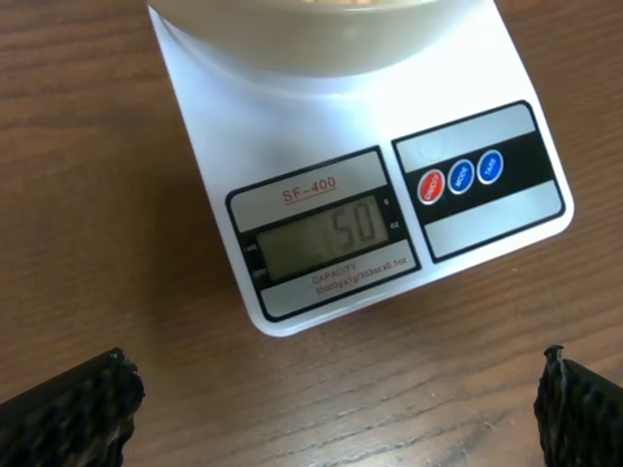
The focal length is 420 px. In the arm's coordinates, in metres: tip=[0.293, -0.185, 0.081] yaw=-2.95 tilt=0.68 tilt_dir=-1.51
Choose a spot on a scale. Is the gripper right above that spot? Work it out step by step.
Scale: at (383, 173)
Where the gripper would land: (317, 355)
Error right in the image ≈ 0.025 m
Error up in the image ≈ 0.075 m
Image right, in the arm's axes = (cos(yaw), sin(yaw)) = (cos(-2.95), sin(-2.95)) = (-0.982, -0.190)
Image up, in the arm's axes = (-sin(yaw), cos(yaw)) = (0.190, -0.982)
Move = error right × image right + error up × image up = 0.025 × (-0.982, -0.190) + 0.075 × (0.190, -0.982) = (-0.010, -0.078) m
Goal = tip + move = (0.293, -0.185) + (-0.010, -0.078) = (0.283, -0.263) m
Distance to move = √((-0.010)² + (-0.078)²) = 0.079 m
Lined up (within 0.02 m)? 0.079 ≥ 0.02, so no
